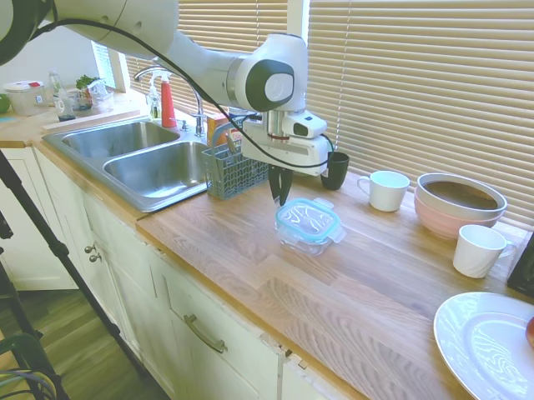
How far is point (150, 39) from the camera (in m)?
0.375
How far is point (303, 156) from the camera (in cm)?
65.2
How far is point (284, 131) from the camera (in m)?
0.629
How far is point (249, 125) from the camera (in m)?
0.703
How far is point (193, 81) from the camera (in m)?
0.578
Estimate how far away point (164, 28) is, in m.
0.377
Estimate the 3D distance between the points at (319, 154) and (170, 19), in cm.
34.9
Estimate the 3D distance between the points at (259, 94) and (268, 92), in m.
0.016
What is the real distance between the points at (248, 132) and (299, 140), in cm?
13.6
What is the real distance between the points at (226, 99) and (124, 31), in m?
0.236
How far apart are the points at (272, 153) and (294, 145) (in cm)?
6.0
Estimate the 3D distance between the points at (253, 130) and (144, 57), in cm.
31.5
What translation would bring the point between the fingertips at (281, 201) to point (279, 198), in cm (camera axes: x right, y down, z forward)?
-0.6, -0.6, -1.3
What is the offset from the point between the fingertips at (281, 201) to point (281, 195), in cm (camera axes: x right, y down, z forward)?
-0.1, -1.3, -2.1
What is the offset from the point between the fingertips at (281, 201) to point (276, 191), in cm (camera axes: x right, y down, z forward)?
-1.2, -2.3, -1.7
